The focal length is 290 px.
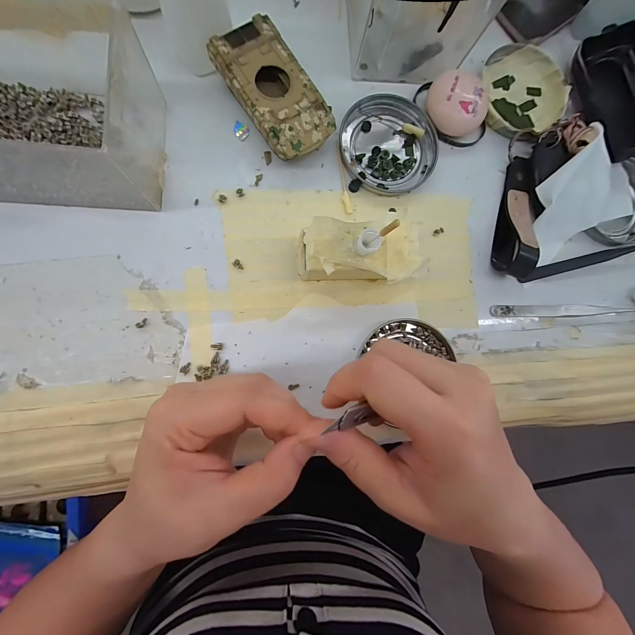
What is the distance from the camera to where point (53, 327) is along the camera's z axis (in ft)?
0.650

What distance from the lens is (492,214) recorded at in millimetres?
245

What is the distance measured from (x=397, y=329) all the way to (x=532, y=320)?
0.118m

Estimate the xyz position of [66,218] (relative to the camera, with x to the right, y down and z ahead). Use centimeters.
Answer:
(-17.8, -7.0, 20.4)

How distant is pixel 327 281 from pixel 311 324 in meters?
0.036

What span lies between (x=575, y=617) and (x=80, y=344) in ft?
1.311

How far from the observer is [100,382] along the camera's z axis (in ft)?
0.649

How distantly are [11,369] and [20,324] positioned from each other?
3.1 cm

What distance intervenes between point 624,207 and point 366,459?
317mm

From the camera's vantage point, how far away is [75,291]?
0.658ft

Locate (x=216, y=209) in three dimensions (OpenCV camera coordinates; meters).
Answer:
(-0.076, -0.081, 0.216)

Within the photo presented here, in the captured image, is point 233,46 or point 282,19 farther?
point 282,19

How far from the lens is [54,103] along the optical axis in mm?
202

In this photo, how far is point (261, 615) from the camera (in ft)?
0.612

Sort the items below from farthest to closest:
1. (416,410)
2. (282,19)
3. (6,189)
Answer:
(282,19), (6,189), (416,410)

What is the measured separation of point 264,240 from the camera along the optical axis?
0.219 metres

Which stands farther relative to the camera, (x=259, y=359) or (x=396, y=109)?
(x=396, y=109)

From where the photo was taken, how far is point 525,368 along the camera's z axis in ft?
0.766

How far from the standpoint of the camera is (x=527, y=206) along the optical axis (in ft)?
0.784

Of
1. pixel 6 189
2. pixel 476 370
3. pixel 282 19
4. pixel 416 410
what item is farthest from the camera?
pixel 282 19

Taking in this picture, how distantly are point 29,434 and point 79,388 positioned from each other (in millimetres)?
37

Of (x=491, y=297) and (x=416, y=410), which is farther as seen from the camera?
(x=491, y=297)

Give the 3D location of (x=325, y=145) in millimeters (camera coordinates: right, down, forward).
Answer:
(6, -136, 229)
